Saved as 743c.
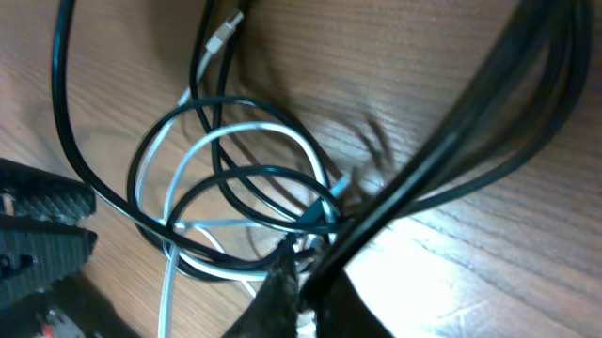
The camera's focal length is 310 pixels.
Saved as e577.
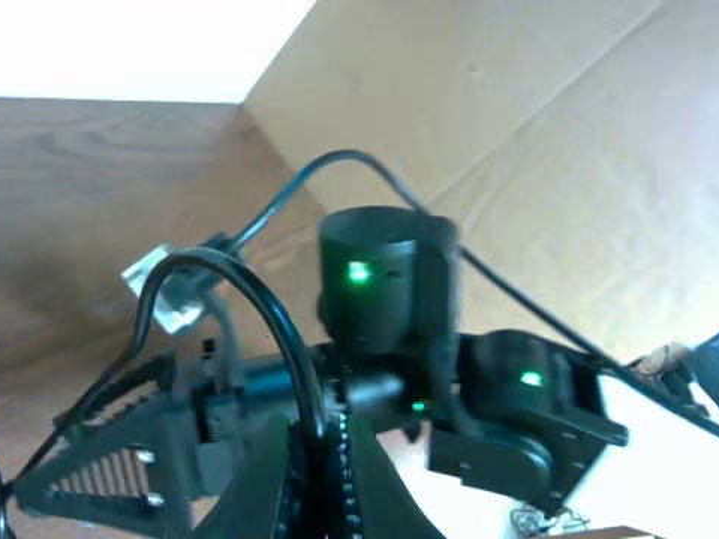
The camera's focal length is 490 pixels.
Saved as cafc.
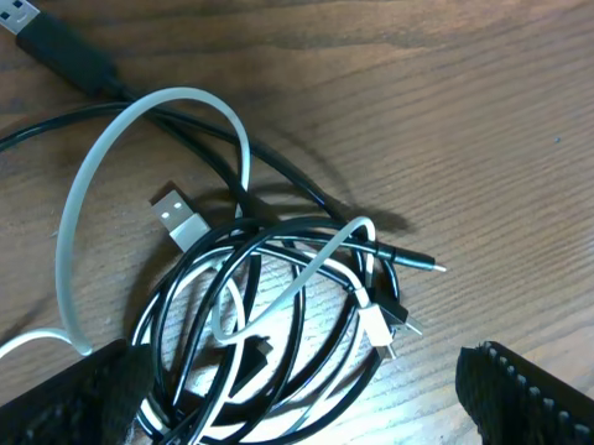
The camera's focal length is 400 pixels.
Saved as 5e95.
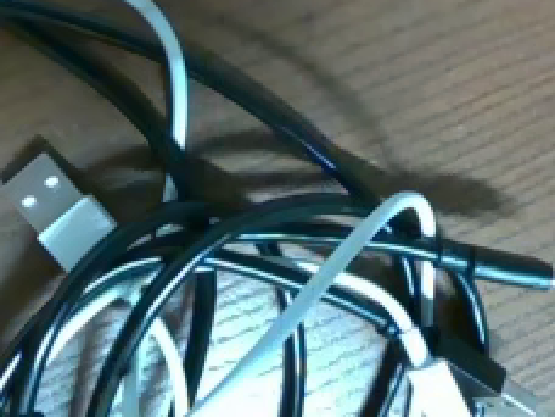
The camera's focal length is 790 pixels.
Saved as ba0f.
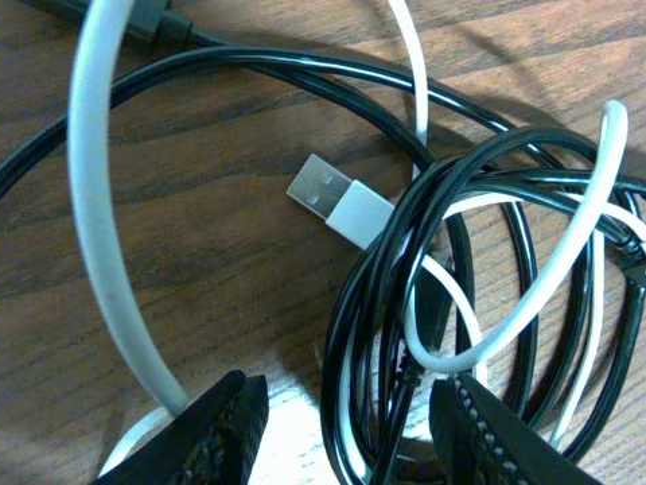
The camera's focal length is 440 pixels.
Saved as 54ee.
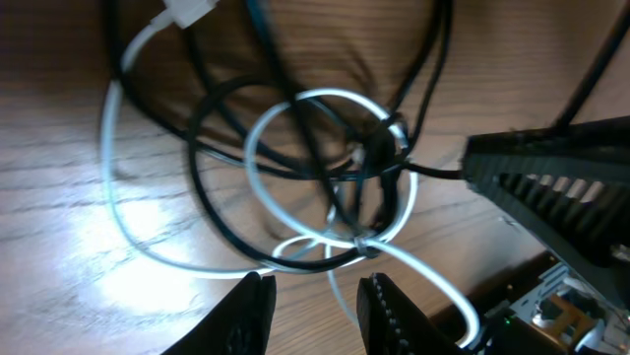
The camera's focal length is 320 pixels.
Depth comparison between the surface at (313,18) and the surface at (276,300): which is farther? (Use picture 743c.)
The surface at (313,18), by depth.
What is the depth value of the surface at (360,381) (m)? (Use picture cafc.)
It's about 0.190 m away.
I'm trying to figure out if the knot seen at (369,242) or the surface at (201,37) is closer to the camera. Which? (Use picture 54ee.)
The surface at (201,37), it seems.
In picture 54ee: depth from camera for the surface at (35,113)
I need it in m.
The camera is 0.111 m from the surface at (35,113).
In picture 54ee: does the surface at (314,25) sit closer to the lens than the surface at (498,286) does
yes
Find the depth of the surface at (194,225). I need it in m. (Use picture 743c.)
0.215 m or so.
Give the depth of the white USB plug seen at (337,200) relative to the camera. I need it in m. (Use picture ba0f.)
Maybe 0.112 m.
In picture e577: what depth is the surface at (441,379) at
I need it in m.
0.240 m.
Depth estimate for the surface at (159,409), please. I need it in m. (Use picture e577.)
Roughly 0.203 m from the viewpoint.
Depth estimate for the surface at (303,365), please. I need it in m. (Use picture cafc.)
Its depth is about 0.185 m.
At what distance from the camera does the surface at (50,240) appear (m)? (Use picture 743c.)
Maybe 0.099 m.
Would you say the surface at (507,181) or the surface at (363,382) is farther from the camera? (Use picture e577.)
I'd go with the surface at (507,181).
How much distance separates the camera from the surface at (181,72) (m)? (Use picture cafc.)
I'd say 0.155 m.
